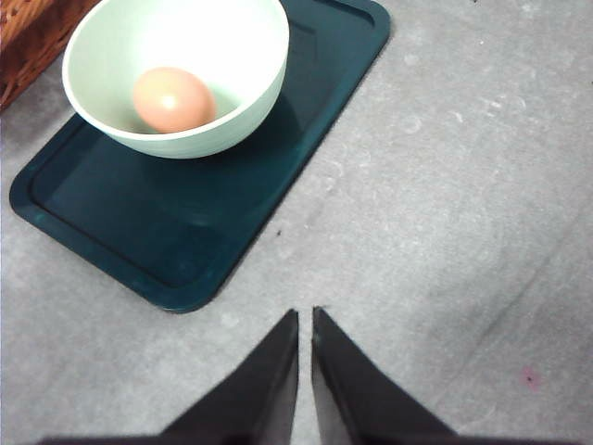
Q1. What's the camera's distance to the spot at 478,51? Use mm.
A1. about 305 millimetres

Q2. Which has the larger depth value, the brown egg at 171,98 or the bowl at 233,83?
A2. the bowl

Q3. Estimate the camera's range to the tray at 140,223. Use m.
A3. about 0.266 metres

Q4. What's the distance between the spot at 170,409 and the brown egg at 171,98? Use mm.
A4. about 174 millimetres

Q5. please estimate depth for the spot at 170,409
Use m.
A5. about 0.225 metres

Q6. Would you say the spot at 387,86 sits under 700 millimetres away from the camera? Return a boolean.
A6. true

